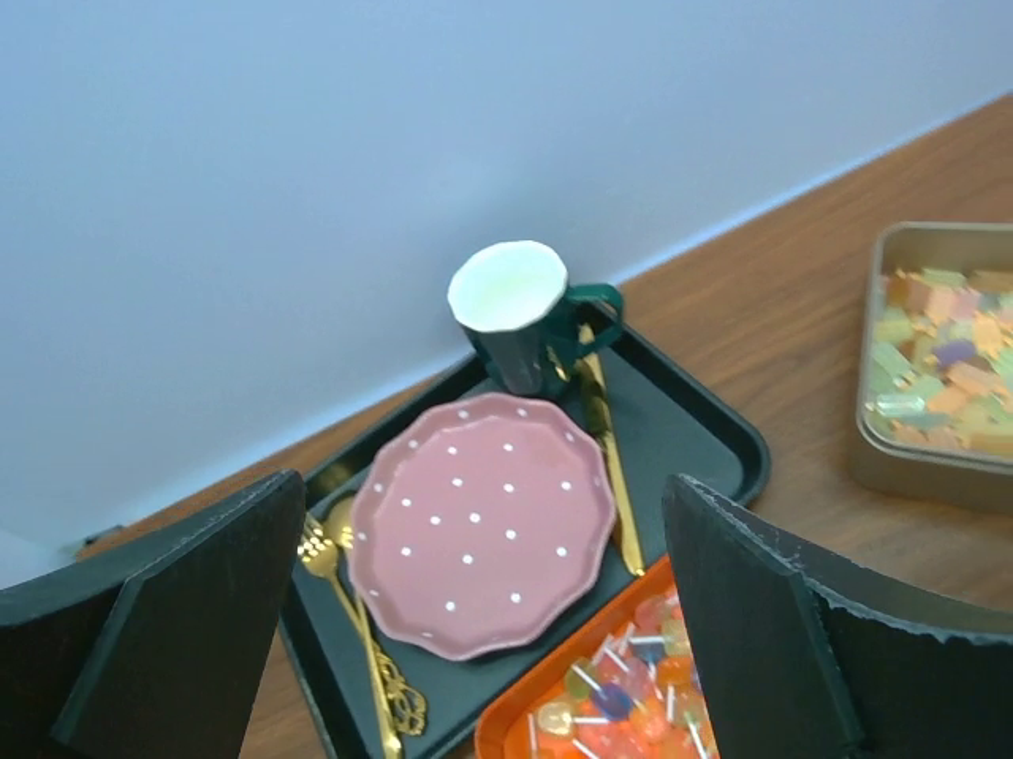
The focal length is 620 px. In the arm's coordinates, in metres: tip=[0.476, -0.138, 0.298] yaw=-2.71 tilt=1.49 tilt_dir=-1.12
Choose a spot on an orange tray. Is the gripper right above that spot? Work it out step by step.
Orange tray: at (500, 734)
Spot straight below the gripper: (637, 696)
Error right in the image ~ -0.080 m
Error up in the image ~ -0.016 m
Image right, in the arm's axes = (cos(yaw), sin(yaw)) = (cos(-2.71), sin(-2.71)) = (-0.908, -0.418)
Image up, in the arm's axes = (-sin(yaw), cos(yaw)) = (0.418, -0.908)
Move = error right * image right + error up * image up = -0.080 * (-0.908, -0.418) + (-0.016) * (0.418, -0.908) = (0.066, 0.048) m
Goal = tip + move = (0.476, -0.138) + (0.066, 0.048) = (0.542, -0.090) m
Distance to move = sqrt(0.066**2 + 0.048**2) = 0.082 m
Lined up (within 0.02 m)? 0.082 >= 0.02, so no
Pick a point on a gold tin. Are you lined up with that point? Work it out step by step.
Gold tin: at (966, 478)
Spot straight below the gripper: (637, 696)
Error right in the image ~ 0.203 m
Error up in the image ~ 0.097 m
Image right, in the arm's axes = (cos(yaw), sin(yaw)) = (cos(-2.71), sin(-2.71)) = (-0.908, -0.418)
Image up, in the arm's axes = (-sin(yaw), cos(yaw)) = (0.418, -0.908)
Move = error right * image right + error up * image up = 0.203 * (-0.908, -0.418) + 0.097 * (0.418, -0.908) = (-0.144, -0.173) m
Goal = tip + move = (0.476, -0.138) + (-0.144, -0.173) = (0.332, -0.311) m
Distance to move = sqrt((-0.144)**2 + (-0.173)**2) = 0.225 m
Lined up (within 0.02 m)? 0.225 >= 0.02, so no
